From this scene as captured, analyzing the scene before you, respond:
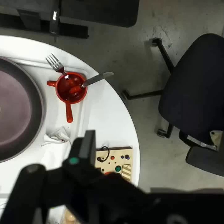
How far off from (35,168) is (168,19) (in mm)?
1654

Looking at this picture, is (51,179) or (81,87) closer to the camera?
(51,179)

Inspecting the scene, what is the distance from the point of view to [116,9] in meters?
0.543

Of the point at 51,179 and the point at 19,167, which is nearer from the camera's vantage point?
the point at 51,179

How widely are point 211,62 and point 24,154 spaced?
3.060ft

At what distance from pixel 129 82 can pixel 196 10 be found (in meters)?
0.697

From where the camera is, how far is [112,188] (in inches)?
3.49

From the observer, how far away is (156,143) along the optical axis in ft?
5.530

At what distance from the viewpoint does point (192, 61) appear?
1.112 meters

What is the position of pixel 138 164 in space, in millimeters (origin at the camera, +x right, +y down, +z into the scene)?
(99, 191, 836)

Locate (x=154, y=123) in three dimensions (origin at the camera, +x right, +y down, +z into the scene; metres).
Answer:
(0.310, 0.085, 1.653)

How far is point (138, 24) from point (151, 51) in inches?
7.75

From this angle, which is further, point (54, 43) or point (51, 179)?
point (54, 43)

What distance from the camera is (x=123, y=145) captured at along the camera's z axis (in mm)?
812

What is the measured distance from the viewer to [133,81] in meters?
1.588

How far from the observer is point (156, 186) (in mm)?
1759

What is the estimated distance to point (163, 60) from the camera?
1614 millimetres

